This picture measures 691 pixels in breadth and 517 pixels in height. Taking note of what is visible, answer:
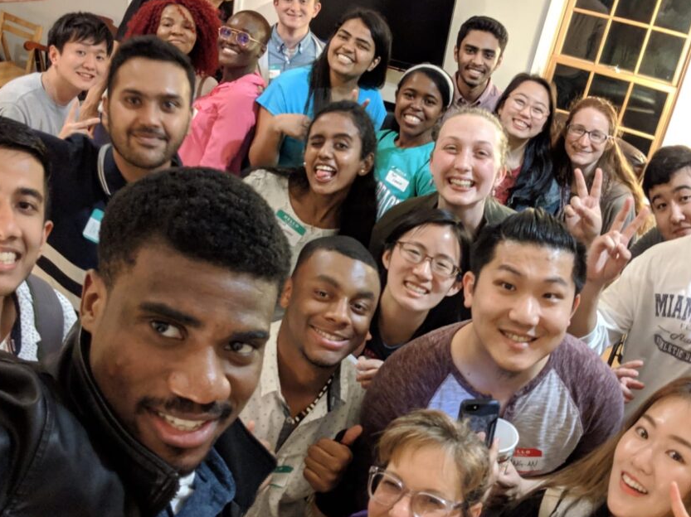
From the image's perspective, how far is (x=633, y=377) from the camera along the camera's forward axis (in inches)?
76.2

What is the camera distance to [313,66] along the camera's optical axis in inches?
114

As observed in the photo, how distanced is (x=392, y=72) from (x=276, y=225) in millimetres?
5501

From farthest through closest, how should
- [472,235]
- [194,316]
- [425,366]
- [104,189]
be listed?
[472,235] > [104,189] > [425,366] > [194,316]

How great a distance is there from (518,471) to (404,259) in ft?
2.24

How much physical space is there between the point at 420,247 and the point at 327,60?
1.33 m

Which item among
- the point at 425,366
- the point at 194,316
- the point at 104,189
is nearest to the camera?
the point at 194,316

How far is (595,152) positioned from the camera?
9.46ft

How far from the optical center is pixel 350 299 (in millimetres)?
1579

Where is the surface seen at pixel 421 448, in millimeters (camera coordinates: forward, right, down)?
(1182, 146, 363)

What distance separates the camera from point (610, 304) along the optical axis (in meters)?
2.15

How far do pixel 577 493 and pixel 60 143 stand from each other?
5.52 ft

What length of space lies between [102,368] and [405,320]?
4.10 ft

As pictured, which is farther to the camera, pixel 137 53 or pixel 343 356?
pixel 137 53

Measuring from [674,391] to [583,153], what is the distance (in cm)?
179

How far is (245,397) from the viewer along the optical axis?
0.80 metres

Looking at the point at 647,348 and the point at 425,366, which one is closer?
the point at 425,366

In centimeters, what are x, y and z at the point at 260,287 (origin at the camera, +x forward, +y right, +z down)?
(81, -11, 4)

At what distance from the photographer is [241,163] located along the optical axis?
2.85 m

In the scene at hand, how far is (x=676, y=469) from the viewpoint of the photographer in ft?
4.01

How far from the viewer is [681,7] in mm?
5122

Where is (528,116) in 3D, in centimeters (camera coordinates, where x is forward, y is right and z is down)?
(288, 85, -66)
